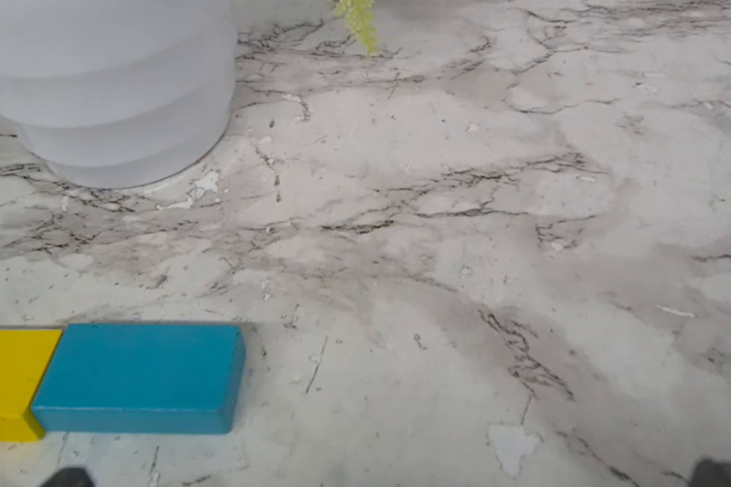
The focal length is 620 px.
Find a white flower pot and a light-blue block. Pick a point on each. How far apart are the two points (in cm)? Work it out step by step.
White flower pot: pixel (88, 27), depth ~ 21.0 cm
Light-blue block: pixel (136, 377), depth ~ 19.5 cm
Offset across the image ~ 10.9 cm
Depth offset = 21.0 - 19.5 = 1.5 cm
Total distance = sqrt(offset across the image**2 + depth offset**2) = sqrt(10.9**2 + 1.5**2) = 11.0 cm
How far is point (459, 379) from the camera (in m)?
0.21
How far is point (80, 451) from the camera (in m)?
0.19
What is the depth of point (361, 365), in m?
0.21
